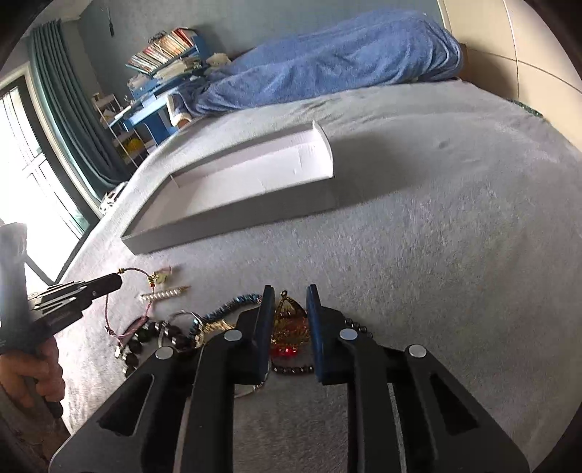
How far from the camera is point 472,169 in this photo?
0.20m

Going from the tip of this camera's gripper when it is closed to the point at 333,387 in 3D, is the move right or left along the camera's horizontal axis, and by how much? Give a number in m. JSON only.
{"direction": "right", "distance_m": 0.025}

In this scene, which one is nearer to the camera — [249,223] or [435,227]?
[435,227]

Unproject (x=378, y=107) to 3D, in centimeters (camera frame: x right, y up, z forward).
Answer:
(21.0, 30.5, 42.7)

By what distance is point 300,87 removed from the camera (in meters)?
0.77

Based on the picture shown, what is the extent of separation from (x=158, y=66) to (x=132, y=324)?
1914 millimetres

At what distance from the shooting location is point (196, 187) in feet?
1.20

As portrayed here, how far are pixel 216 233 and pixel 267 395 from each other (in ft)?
0.57

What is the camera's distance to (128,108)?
3.549 feet

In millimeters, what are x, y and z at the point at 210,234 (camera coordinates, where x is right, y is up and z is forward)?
(-87, 5, 241)

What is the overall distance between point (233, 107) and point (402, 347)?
106.6 cm

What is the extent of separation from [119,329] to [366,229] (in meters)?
0.28

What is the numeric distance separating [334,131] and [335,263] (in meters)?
0.30

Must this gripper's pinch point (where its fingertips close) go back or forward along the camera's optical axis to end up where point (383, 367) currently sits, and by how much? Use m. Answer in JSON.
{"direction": "back", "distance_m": 0.071}

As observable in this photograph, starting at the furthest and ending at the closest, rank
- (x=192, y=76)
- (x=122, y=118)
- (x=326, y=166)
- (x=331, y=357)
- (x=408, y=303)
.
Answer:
(x=122, y=118), (x=192, y=76), (x=326, y=166), (x=408, y=303), (x=331, y=357)

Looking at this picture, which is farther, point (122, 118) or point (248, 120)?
point (122, 118)

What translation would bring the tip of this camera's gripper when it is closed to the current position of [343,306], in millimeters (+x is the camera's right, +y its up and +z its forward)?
(36, -9, 15)

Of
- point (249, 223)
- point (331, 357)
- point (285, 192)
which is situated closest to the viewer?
point (331, 357)

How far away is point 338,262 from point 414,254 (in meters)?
0.06

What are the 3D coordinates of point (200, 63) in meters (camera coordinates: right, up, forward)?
(-0.647, 1.293, 1.178)

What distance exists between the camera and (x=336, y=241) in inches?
7.40

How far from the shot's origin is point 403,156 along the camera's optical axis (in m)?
0.25

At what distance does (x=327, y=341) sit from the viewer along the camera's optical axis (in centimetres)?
7.6

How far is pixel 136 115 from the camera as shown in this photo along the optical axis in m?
1.23

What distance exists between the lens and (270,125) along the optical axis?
0.51 meters

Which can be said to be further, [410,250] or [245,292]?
[245,292]

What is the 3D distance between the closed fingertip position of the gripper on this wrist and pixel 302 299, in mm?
32
